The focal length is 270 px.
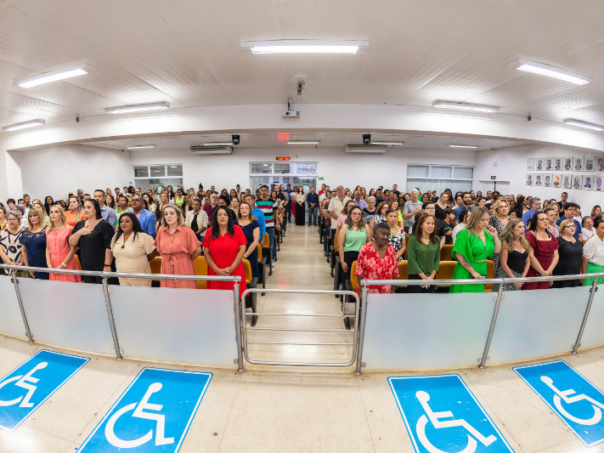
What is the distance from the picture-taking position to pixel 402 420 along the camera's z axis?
2305mm

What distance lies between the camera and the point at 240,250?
331cm

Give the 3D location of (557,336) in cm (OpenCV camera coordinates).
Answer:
(277, 120, 308)

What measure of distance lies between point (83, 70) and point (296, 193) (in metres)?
8.04

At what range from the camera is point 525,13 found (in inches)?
109

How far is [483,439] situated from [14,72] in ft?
23.5

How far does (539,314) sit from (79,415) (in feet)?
14.6

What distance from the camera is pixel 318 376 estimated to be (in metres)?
2.78

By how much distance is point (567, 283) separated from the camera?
3.80 meters

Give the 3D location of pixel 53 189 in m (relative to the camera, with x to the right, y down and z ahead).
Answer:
(-9.76, -1.47, 10.37)

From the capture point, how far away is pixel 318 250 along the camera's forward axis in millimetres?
7469

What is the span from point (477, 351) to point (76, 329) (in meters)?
4.35

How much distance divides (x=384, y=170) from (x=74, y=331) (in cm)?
1309

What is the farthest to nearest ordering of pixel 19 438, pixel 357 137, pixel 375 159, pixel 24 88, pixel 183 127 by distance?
pixel 375 159 → pixel 357 137 → pixel 183 127 → pixel 24 88 → pixel 19 438

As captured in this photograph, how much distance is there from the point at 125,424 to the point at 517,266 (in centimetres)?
449

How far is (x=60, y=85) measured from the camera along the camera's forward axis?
4.54 metres

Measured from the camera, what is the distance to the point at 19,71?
3.92m

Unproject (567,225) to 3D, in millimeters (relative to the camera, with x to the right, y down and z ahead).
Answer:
(3458, -13, 3703)

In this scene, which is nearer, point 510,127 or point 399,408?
point 399,408

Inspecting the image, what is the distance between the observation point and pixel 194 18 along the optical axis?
280 centimetres

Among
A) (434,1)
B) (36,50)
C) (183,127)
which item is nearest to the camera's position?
(434,1)

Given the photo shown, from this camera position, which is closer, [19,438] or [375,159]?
[19,438]

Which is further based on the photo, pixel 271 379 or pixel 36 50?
pixel 36 50
